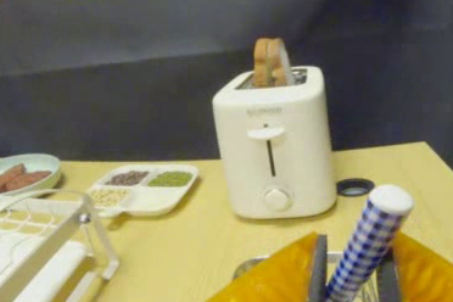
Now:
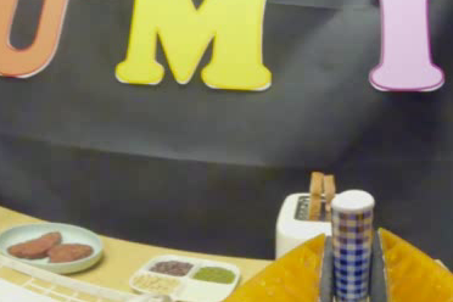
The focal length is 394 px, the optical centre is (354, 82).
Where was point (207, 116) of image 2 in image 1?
[158, 10]
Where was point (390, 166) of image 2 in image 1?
[361, 39]
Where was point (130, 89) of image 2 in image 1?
[80, 0]
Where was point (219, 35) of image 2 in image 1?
out of view
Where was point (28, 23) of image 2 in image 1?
out of view
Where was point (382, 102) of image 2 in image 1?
out of view
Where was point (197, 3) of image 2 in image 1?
out of view
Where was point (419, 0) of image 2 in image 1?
out of view
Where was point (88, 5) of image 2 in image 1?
out of view
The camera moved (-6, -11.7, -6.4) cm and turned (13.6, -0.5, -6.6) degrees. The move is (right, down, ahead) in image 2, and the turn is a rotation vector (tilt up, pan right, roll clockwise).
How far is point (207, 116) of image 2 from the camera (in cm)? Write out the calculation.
Match in image 1: (158, 10)
Lens distortion: too large to triangulate
Depth by eye ≈ 77.9 cm
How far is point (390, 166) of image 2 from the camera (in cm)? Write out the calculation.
Match in image 1: (361, 39)
Lens distortion: too large to triangulate
Depth by eye ≈ 83.5 cm
